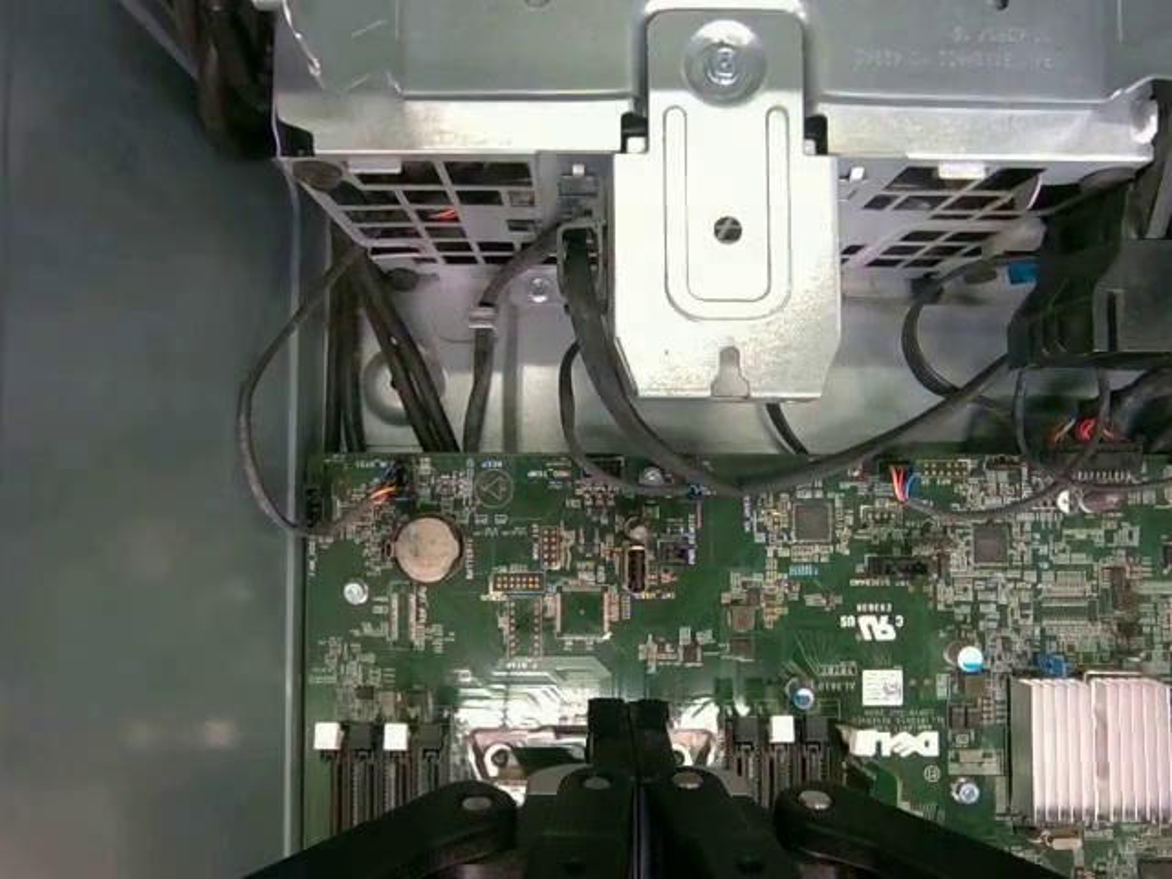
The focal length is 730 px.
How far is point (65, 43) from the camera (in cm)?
12.3
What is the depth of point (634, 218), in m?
0.154
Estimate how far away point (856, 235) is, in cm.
20.9
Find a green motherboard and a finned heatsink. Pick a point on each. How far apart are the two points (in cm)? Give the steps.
Green motherboard: pixel (828, 632), depth ≈ 23.2 cm
Finned heatsink: pixel (1092, 740), depth ≈ 22.2 cm
Offset in the image plane ≈ 8.5 cm
Depth offset = 23.2 − 22.2 = 1.0 cm
Distance = √(offset in the image plane² + depth offset²) = √(8.5² + 1.0²) = 8.6 cm
